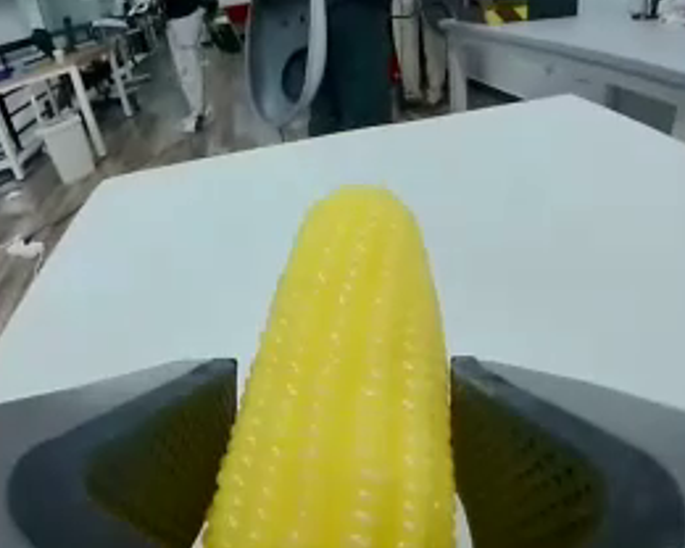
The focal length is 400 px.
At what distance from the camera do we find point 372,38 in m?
1.046

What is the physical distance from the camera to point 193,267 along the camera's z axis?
302 millimetres

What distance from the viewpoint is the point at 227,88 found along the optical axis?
3.753 meters

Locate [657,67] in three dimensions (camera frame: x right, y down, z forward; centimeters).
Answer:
(61.8, -35.9, 57.8)

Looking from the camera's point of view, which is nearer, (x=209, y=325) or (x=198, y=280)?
(x=209, y=325)

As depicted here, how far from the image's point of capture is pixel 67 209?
2.112m

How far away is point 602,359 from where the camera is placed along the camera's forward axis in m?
0.194

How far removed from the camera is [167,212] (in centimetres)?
37.0

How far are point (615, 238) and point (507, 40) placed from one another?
99.3cm

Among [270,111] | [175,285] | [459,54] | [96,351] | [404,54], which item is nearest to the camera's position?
[96,351]

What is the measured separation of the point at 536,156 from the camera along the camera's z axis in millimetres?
365

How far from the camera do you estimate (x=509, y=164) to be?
36.0 centimetres

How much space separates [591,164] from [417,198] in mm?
180

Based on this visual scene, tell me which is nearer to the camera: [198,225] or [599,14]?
[198,225]

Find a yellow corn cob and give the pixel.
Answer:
(335,491)

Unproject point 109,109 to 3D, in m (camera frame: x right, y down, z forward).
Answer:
(-2.639, -1.711, 3.798)

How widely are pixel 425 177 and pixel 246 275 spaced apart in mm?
189

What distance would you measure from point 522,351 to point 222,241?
0.776ft
